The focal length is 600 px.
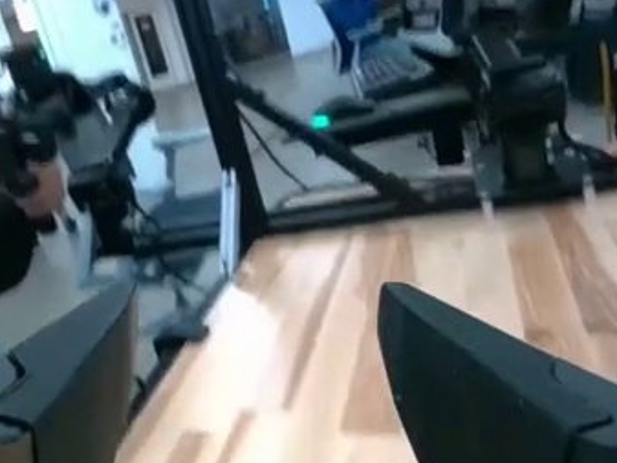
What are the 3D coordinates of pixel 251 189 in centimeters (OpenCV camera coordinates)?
(-8.2, -6.0, 84.2)

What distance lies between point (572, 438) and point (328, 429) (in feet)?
1.369

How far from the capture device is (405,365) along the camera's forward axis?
0.099 metres

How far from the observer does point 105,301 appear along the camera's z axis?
92 mm

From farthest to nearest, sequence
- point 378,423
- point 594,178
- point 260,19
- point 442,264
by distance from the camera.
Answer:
point 260,19 → point 594,178 → point 442,264 → point 378,423

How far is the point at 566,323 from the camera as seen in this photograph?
1.737ft

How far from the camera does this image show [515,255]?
25.78 inches

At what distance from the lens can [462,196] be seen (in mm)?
792

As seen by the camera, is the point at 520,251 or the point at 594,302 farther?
the point at 520,251

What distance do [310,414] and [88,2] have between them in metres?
4.417

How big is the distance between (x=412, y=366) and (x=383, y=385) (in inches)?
16.44

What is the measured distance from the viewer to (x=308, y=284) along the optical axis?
698 millimetres

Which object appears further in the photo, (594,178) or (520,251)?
(594,178)

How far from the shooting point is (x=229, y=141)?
808mm

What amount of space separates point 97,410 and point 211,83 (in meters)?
0.741

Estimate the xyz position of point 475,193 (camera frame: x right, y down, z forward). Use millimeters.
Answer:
(204, -49, 794)

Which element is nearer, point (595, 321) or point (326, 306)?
point (595, 321)

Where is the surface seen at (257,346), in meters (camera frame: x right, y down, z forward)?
(-0.052, 0.113, 0.591)

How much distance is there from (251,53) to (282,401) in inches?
161.54

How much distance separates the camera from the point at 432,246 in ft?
2.369

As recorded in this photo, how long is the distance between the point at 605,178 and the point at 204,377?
515 mm

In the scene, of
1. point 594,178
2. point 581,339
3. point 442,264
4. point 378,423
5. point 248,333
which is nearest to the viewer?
point 378,423

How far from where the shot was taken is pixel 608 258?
613 millimetres
